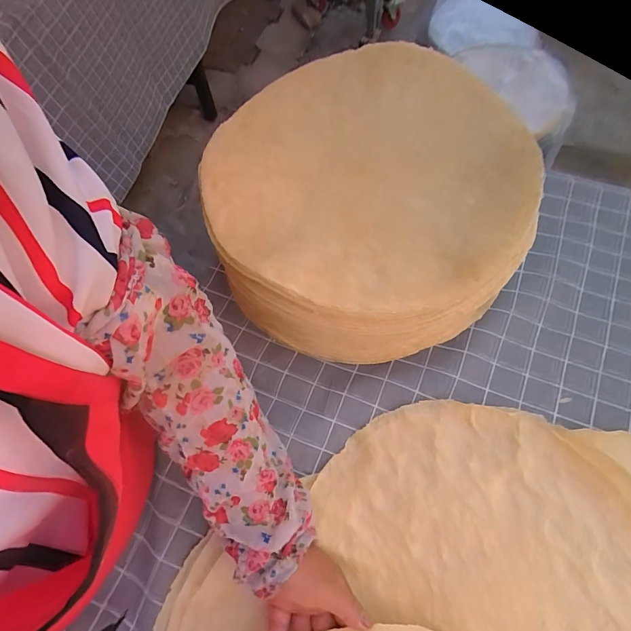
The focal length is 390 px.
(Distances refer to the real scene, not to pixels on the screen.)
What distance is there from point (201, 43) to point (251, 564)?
4.925ft

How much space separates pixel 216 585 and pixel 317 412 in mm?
206

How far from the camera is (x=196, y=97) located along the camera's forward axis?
163.7 cm

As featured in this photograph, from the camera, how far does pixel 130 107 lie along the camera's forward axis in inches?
43.92

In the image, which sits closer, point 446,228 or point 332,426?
point 446,228

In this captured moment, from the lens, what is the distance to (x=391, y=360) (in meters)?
0.48

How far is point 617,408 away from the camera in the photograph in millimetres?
461

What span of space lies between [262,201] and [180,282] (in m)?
0.20

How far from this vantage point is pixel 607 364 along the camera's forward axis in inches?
19.00

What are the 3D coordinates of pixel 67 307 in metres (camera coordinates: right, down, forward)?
(-0.126, -0.004, 0.195)

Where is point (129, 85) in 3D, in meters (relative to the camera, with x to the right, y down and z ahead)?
(-0.532, -0.660, 1.106)

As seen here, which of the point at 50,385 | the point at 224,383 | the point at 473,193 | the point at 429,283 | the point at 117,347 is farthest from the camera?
the point at 473,193

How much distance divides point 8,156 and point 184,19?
1.37m

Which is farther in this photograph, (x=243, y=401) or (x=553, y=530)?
(x=553, y=530)

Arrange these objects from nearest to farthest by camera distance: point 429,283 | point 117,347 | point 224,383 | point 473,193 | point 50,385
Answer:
point 50,385, point 117,347, point 224,383, point 429,283, point 473,193

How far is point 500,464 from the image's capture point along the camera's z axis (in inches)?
16.84

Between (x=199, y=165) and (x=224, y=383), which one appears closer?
(x=224, y=383)

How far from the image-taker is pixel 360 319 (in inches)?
15.00

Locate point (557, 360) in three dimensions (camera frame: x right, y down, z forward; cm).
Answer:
(30.4, 5.7, 48.6)

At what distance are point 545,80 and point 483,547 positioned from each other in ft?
3.51

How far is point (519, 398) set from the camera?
0.47 metres

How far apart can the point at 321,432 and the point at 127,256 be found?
0.31 meters

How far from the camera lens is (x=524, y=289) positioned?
0.51m
